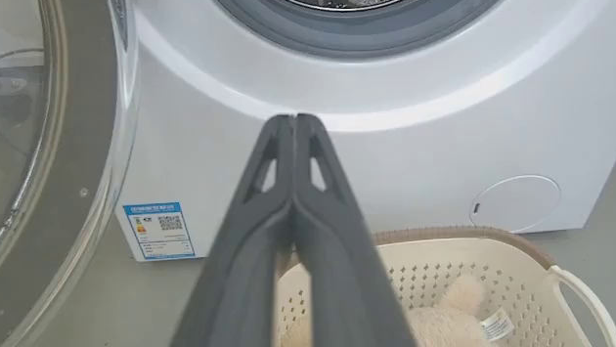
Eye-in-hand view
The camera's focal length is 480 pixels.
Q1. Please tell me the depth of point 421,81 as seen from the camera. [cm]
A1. about 49.6 cm

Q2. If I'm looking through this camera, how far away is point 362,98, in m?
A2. about 0.507 m

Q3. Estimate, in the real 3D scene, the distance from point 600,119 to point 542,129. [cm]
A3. about 6.6 cm

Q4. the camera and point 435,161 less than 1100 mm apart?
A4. yes

